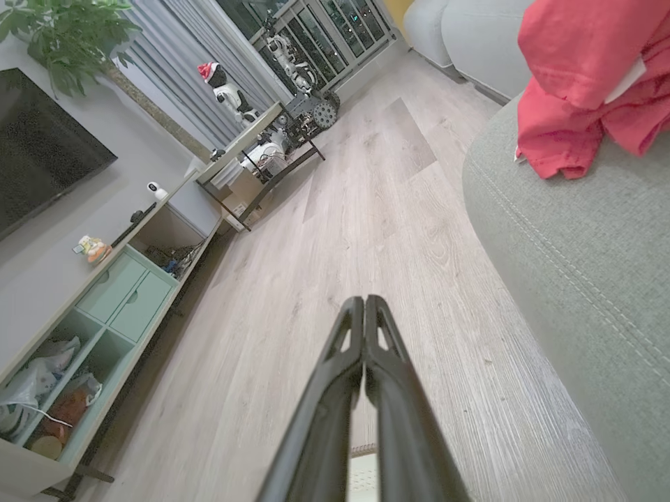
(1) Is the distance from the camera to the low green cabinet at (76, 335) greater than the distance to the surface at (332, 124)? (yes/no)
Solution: No
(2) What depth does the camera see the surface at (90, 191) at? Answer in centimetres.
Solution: Approximately 223.8 centimetres
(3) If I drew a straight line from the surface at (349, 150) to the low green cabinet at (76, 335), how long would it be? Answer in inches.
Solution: Approximately 66.7 inches
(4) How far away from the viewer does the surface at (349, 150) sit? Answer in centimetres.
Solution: Approximately 220.4 centimetres
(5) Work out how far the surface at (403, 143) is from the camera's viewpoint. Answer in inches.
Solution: Approximately 65.1 inches
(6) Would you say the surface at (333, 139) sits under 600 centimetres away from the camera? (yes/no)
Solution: Yes
